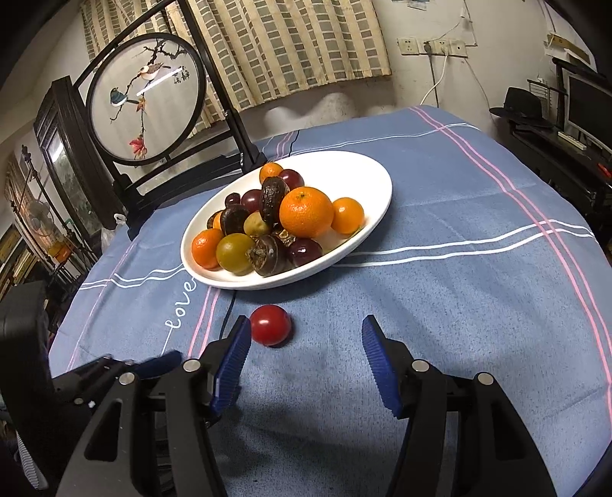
> Can the hand, opened 2 cm, get around the orange @ [306, 211]?
no
> Estimate depth: the orange @ [306, 211]. In centimetres, please.
17.8
> Which is nearer in depth, the white plate @ [351, 175] or the cherry tomato @ [271, 323]?
cherry tomato
> what's the real distance the white plate @ [351, 175] to the large dark fruit @ [305, 250]
In centimetres, please.
15.3
